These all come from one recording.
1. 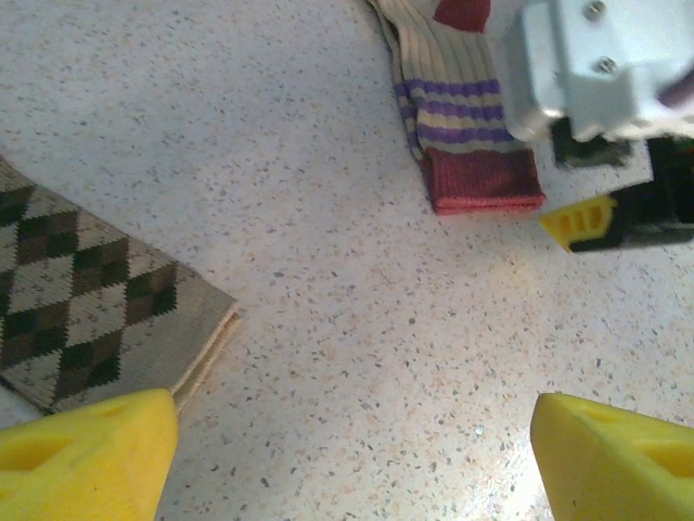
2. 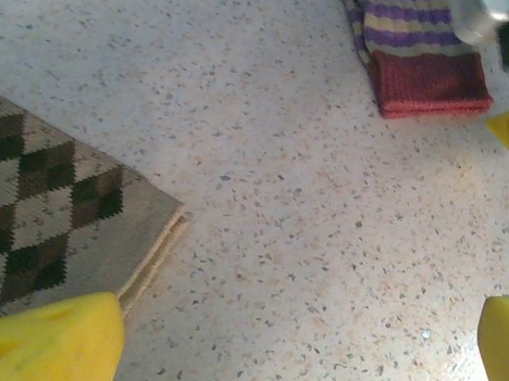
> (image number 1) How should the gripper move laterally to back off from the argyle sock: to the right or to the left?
right
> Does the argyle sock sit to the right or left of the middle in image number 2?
left
